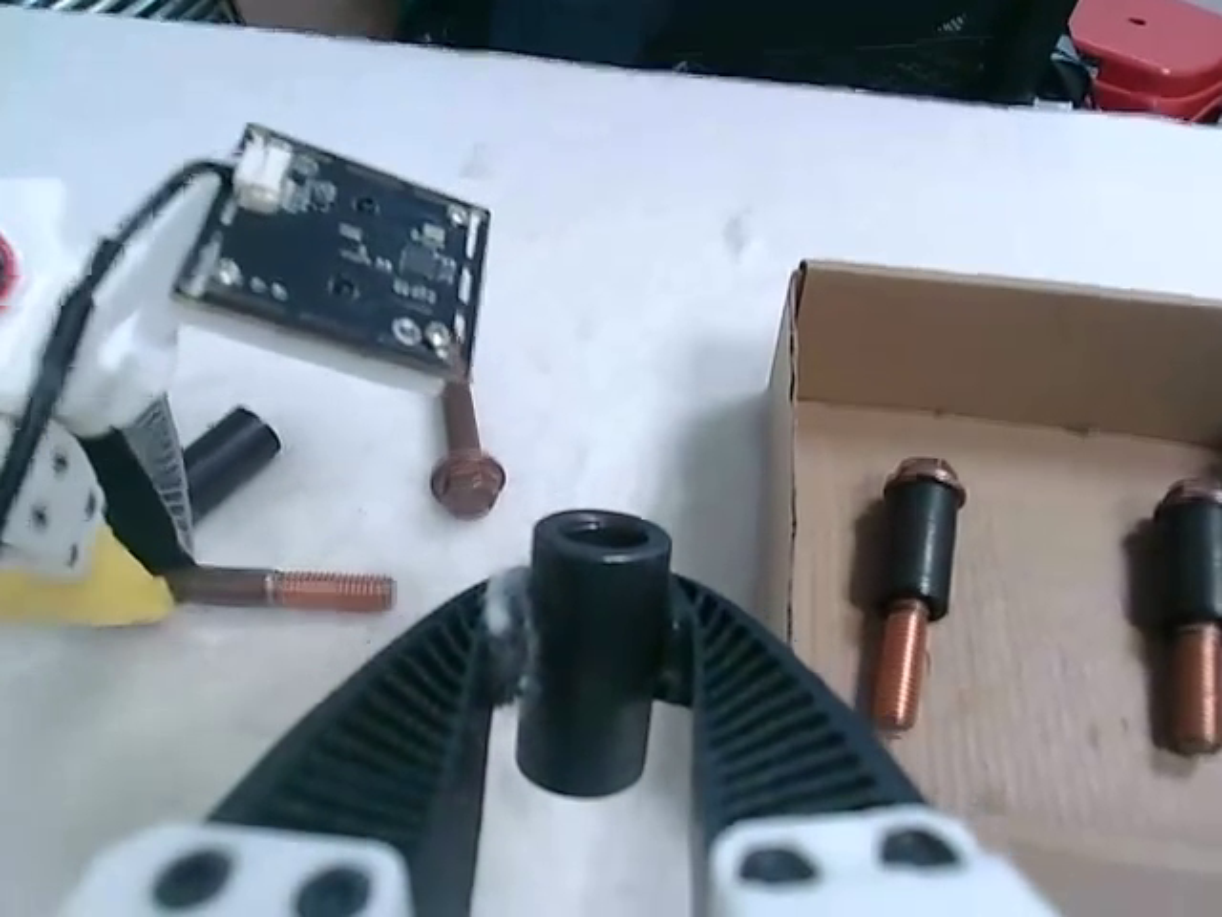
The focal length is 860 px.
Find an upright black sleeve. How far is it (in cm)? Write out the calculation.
Location: (594, 673)
Opposite edges: (586, 798), (608, 512)
Size in the image = √((608 - 586)² + (798 - 512)²) = 287 px
Actual size ≈ 4.1 cm
Distance from the camera = focal length · actual size / size in the image = 860 · 4.1 / 287 = 12.3 cm
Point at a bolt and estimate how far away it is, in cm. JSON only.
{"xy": [459, 465], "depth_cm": 23.8}
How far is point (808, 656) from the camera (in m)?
0.21
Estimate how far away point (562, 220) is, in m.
0.35
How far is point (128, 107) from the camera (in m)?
0.40
